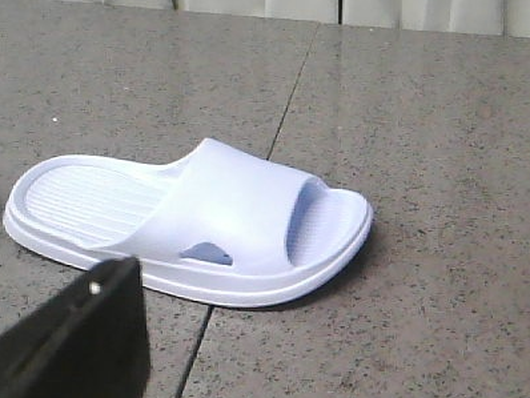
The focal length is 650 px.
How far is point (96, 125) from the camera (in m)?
0.572
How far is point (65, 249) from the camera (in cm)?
41.6
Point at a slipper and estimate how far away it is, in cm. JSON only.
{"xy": [227, 226], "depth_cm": 39.6}
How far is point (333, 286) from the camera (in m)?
0.415
